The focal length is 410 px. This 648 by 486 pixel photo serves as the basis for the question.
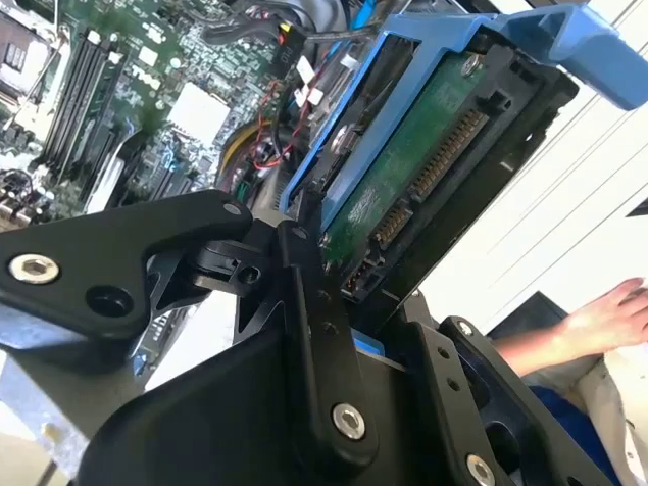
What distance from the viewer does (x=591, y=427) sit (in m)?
0.956

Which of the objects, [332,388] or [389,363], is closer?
[332,388]

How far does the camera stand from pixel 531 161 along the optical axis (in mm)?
444

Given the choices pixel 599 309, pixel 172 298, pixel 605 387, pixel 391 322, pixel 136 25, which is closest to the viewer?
pixel 172 298

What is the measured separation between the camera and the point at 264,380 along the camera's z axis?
7.4 cm

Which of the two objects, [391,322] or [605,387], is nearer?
[391,322]

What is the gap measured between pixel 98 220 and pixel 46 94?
1.281ft

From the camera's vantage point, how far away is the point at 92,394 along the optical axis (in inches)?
2.46

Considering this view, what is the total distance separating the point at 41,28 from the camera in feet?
1.145

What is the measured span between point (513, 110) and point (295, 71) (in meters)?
0.274

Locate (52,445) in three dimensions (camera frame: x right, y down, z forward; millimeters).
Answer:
(-41, 31, 61)

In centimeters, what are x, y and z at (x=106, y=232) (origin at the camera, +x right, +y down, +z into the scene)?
(-4.3, -0.2, 7.9)

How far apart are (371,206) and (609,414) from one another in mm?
1091

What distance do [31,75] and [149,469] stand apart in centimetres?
44.2

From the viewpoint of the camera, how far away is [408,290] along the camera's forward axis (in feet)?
0.380

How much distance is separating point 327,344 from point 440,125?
0.063 metres

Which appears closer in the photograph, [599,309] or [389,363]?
[389,363]

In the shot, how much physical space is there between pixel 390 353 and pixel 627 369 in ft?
3.644

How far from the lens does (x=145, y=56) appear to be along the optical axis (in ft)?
1.190

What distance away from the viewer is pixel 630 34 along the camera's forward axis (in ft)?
1.171

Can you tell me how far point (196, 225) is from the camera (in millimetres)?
95

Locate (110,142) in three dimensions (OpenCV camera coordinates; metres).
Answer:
(-0.213, -0.101, 0.400)

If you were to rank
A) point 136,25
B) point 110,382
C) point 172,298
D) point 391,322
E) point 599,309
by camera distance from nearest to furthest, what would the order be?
point 110,382 < point 172,298 < point 391,322 < point 136,25 < point 599,309
